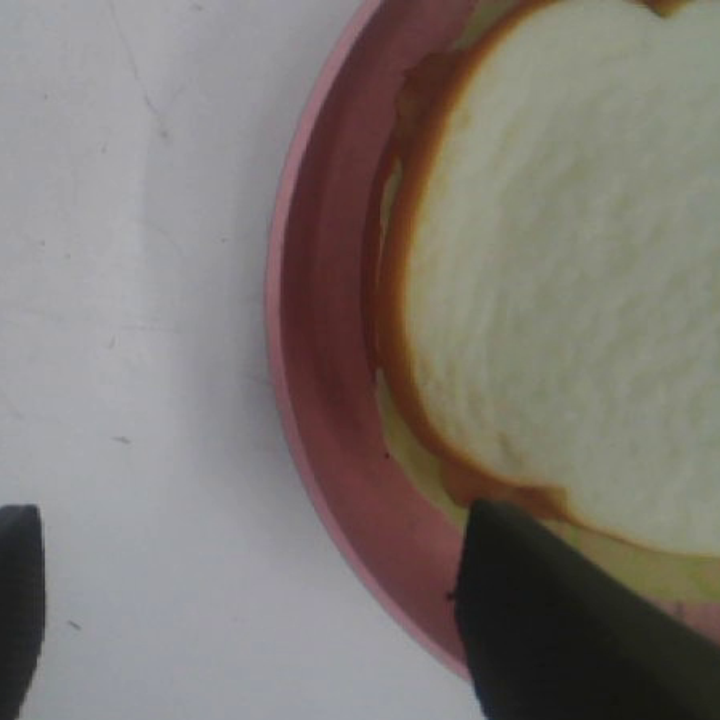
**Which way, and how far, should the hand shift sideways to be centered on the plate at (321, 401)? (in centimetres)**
Right by 1.9 cm

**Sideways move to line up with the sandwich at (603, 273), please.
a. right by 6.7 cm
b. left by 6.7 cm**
a. right by 6.7 cm

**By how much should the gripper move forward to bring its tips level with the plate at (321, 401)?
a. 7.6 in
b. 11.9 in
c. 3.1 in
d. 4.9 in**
c. 3.1 in

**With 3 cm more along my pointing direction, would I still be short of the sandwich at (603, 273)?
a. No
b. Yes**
b. Yes

